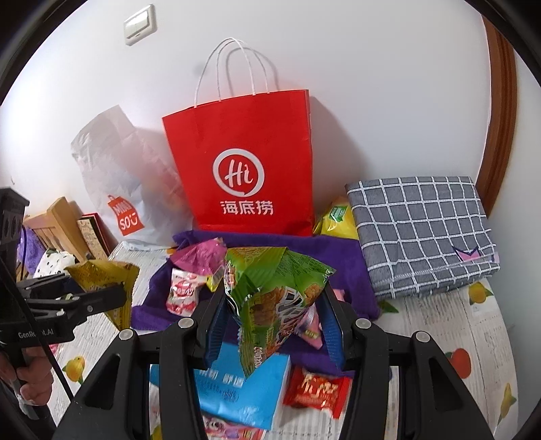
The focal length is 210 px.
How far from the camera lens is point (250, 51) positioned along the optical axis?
0.881ft

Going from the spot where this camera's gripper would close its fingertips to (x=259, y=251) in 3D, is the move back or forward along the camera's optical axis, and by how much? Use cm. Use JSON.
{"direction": "back", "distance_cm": 3.3}

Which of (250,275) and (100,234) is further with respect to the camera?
(100,234)

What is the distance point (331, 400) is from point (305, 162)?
1.023 feet

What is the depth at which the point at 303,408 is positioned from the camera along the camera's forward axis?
0.18m

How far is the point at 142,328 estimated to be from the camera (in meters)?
0.27

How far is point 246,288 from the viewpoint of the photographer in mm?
77

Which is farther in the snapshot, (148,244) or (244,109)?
(148,244)

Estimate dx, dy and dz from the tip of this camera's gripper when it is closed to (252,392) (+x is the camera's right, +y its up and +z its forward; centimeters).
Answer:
(-2.3, -12.1, 2.7)

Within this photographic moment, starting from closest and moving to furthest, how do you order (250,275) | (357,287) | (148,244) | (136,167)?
(250,275) → (357,287) → (136,167) → (148,244)

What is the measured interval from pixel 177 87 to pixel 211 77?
7.8 centimetres

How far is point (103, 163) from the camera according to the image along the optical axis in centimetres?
26.3

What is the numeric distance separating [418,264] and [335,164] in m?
0.25

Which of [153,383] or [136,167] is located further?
[136,167]

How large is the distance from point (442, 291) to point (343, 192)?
28.6 centimetres

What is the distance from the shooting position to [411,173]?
37.4cm

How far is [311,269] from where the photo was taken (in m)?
0.09

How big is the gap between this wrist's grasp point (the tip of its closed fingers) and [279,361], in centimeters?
11.2

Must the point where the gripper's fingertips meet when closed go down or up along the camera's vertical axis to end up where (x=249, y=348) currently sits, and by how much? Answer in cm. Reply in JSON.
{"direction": "down", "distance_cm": 2.1}

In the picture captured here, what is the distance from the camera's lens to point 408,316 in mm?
249

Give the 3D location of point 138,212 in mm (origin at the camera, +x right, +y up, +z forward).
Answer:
(-272, 35, 349)

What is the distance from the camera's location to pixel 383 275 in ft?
0.91

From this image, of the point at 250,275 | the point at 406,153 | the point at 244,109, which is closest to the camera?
the point at 250,275

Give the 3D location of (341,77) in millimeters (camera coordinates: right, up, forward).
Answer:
(119, 272, 285)

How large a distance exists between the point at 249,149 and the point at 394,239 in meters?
0.28

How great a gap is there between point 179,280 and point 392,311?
13.43 inches

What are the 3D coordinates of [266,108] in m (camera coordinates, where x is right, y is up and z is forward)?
(-0.011, 0.164, 0.247)
